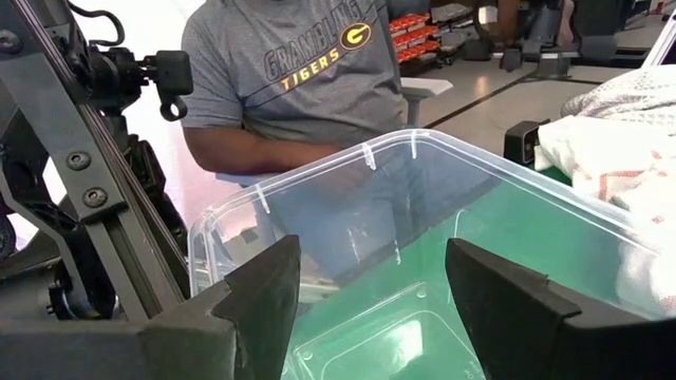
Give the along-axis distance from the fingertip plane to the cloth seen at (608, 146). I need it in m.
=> About 0.232 meters
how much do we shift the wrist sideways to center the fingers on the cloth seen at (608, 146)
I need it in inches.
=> 10.1 inches to the right
